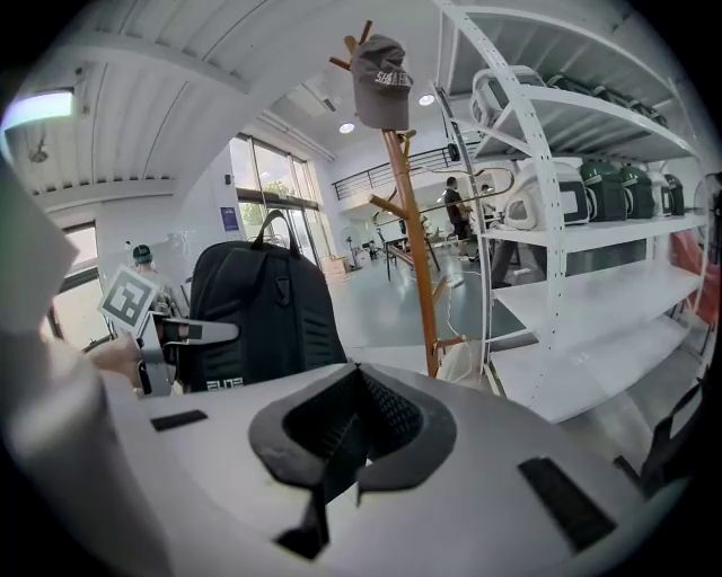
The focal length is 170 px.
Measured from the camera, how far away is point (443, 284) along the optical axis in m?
0.416

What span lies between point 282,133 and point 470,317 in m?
5.778

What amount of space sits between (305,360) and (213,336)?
0.151 metres

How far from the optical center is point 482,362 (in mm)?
1007

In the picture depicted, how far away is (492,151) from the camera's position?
0.606 metres

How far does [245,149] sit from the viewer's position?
299.3 cm

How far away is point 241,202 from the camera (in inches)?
117.79

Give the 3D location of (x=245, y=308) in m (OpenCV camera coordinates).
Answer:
(-0.179, 0.037, 0.232)

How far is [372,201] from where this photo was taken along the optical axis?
27.6cm

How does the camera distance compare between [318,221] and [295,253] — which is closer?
[295,253]

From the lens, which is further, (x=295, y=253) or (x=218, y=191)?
(x=218, y=191)

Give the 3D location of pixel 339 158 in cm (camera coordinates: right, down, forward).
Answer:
(-81.5, -460.9, 538.3)

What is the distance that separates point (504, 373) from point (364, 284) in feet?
8.755

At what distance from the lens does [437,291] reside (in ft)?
1.336

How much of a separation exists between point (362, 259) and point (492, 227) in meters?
4.814

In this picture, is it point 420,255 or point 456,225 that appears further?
point 456,225

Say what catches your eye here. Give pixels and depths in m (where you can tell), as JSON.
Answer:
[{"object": "backpack", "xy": [258, 309], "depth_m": 0.246}, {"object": "grey cap", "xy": [379, 78]}]

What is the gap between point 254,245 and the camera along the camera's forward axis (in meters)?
0.257
